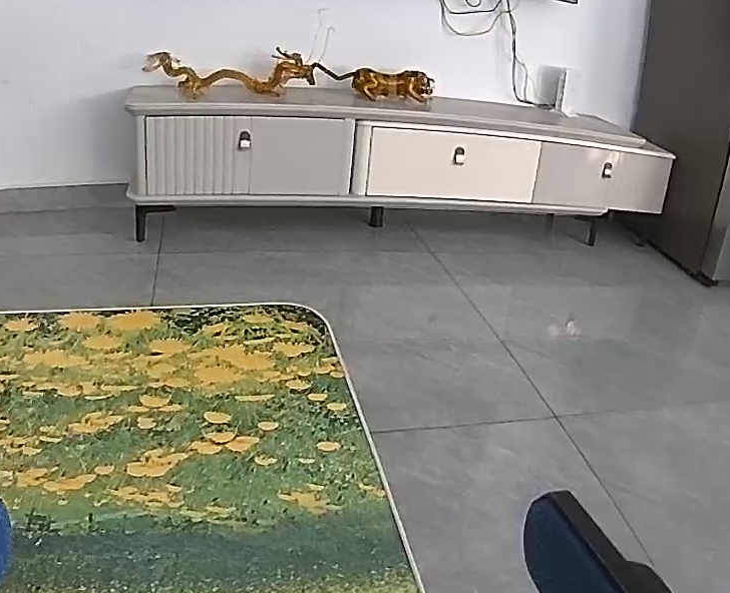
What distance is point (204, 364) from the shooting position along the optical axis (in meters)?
0.41

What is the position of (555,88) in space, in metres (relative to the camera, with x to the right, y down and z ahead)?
(0.713, -0.755, 2.104)

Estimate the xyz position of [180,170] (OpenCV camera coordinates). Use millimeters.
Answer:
(-496, -349, 1616)

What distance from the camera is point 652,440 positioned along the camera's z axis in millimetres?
1147

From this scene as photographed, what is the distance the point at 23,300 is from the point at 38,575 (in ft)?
4.21

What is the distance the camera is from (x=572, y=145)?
6.158 ft

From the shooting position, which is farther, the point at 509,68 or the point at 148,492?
the point at 509,68

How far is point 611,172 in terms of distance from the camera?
6.426 ft

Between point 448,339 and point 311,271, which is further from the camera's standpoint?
point 311,271

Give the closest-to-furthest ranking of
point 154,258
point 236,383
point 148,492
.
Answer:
point 148,492
point 236,383
point 154,258

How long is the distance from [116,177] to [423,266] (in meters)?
1.02

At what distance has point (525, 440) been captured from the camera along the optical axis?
1.10 meters

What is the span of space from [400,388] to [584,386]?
1.397 feet

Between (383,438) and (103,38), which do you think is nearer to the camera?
(383,438)

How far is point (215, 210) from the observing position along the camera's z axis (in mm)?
1930

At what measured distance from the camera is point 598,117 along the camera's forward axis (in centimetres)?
220.2

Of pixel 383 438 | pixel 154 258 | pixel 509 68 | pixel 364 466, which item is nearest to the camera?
pixel 364 466

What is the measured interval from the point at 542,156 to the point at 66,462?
5.938 ft

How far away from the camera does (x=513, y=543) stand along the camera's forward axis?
87.4 cm

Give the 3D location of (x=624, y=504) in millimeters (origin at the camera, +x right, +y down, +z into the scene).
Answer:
(465, 352, 972)

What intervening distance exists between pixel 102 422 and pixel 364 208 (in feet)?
5.90

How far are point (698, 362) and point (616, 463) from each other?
574mm

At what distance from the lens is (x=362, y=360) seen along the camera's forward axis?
1282 mm
